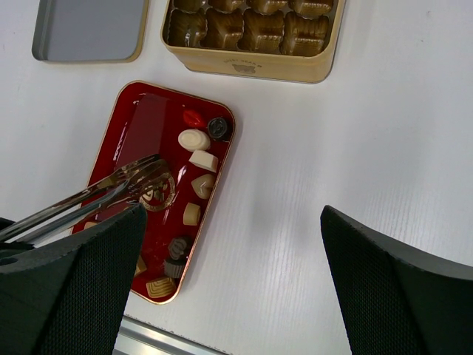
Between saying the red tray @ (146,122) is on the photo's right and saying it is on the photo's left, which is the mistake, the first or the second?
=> the first
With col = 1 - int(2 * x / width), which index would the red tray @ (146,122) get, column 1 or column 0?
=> column 1
